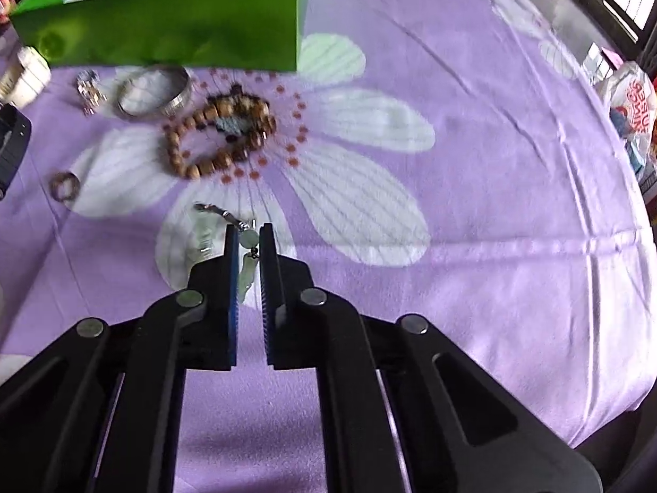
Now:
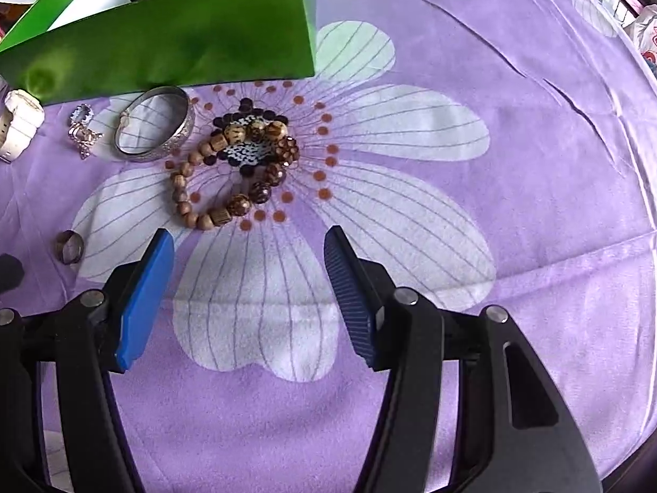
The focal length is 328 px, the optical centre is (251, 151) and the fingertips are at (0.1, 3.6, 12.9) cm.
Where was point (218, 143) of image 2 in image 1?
[210, 113]
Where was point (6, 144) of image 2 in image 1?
[12, 95]
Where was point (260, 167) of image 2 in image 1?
[243, 137]
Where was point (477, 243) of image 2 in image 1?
[415, 215]
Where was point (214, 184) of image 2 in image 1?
[203, 145]
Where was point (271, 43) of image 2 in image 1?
[263, 42]
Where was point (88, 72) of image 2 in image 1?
[98, 43]
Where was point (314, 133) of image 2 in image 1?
[289, 116]
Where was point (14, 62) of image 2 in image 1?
[27, 25]
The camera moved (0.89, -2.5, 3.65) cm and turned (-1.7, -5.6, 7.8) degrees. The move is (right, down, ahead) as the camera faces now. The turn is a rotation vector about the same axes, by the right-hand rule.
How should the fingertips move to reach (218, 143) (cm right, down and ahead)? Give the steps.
In image 1: (210, 113)
Lens distortion: small
With the camera's turn undone = (210, 113) rotated by (1.7, 5.6, -7.8) degrees = (237, 107)
Disparity in y = 107 - 143 = -36 px
Pixels from centre = 107 - 151 = -44 px
Depth = (focal length * move down - pixels from centre * move ahead) / disparity = (328 * (-2.5) - (-44) * 3.65) / (-36) = (-820 - (-160.6)) / (-36) = -659.4 / (-36) = 18.3 cm
Right of the camera = (x - centre x) * depth / focal length = (218 - 251) * 18.3 / 328 = -1.8 cm
Down from the camera = (y - centre y) * depth / focal length = (143 - 151) * 18.3 / 328 = -0.4 cm
Offset = (right, down, depth) - fingertips = (-1.8, -0.4, 18.3) - (0.1, 3.6, 12.9) = (-1.9, -4.0, 5.4) cm
Is that point where the fingertips would close? no
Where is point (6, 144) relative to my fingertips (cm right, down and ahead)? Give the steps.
In image 1: (12, 95)
Lens distortion: significant, but it mostly cancels in the depth
With the camera's turn undone = (12, 95) rotated by (1.7, 5.6, -7.8) degrees = (52, 118)
Disparity in x = 52 - 6 = 46 px
Pixels from centre = 52 - 251 = -199 px
Depth = (focal length * move right - pixels from centre * move ahead) / disparity = (328 * 0.89 - (-199) * 3.65) / 46 = (291.92 - (-726.35)) / 46 = 1018.27 / 46 = 22.1 cm
Right of the camera: about -20.8 cm
Down from the camera: about -0.5 cm
Offset = (right, down, depth) - fingertips = (-20.8, -0.5, 22.1) - (0.1, 3.6, 12.9) = (-20.9, -4.1, 9.2) cm
Is that point where the fingertips would close? no
